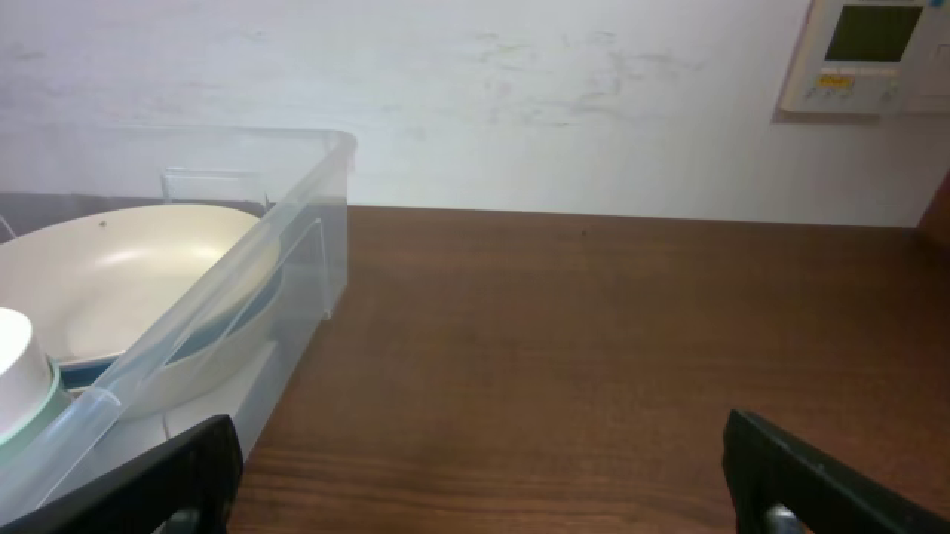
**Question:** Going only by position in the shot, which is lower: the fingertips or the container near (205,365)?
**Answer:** the fingertips

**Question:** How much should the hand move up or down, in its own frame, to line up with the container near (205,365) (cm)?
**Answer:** 6.8 cm down

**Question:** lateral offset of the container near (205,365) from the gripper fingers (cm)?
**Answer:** 12.8 cm left

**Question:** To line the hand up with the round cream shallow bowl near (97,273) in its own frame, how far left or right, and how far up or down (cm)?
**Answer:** 29.9 cm left, 9.2 cm down

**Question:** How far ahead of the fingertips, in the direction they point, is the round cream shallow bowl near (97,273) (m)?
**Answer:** 0.268 m

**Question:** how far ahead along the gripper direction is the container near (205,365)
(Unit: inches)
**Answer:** 4.6 in

